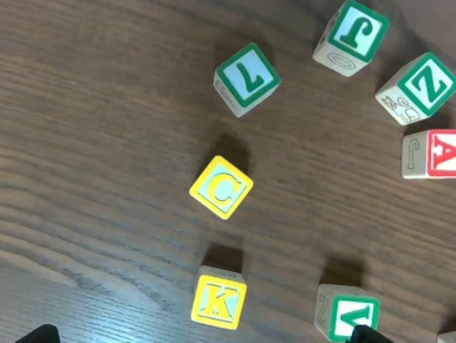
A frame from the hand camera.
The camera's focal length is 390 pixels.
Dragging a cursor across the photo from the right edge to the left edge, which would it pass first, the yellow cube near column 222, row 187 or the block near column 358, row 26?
the block
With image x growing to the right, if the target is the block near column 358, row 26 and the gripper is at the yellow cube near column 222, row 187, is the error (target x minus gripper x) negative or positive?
positive
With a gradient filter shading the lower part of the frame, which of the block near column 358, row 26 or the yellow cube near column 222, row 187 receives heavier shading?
the yellow cube
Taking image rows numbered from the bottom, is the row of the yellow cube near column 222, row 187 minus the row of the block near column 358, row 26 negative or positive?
negative
